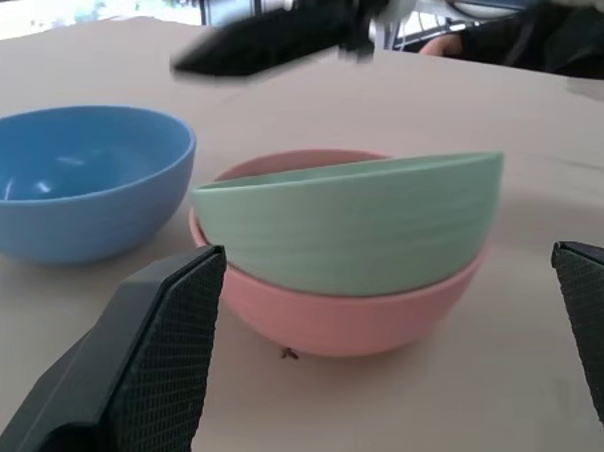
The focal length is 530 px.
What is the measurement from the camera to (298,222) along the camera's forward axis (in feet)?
0.60

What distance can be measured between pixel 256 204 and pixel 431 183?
6.2 cm

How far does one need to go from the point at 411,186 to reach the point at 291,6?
0.12 meters

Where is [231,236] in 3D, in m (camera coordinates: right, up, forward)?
(-0.026, -0.004, 0.202)

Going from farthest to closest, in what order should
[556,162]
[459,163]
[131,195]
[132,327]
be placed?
[556,162] → [131,195] → [459,163] → [132,327]

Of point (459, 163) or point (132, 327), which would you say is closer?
point (132, 327)

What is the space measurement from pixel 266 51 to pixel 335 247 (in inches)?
4.04

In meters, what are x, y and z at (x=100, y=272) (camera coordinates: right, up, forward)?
(-0.113, -0.026, 0.306)

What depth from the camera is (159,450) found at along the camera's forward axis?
0.233 ft

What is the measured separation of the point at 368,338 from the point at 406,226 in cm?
5.0

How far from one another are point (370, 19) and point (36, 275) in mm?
229

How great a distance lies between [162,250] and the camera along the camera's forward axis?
12.69 inches

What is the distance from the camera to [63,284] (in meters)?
0.30

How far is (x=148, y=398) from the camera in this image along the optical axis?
0.223ft

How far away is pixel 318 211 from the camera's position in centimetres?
18.0

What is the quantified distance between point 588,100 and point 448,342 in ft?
1.57

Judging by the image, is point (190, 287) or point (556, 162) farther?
point (556, 162)

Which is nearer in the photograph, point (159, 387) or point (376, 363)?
point (159, 387)

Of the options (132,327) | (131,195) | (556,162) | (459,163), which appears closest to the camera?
(132,327)

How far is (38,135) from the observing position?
35.2cm

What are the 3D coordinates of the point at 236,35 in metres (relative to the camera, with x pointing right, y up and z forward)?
(-0.029, 0.084, 0.232)

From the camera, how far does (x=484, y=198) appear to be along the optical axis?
0.20 metres

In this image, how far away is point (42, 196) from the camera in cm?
34.6
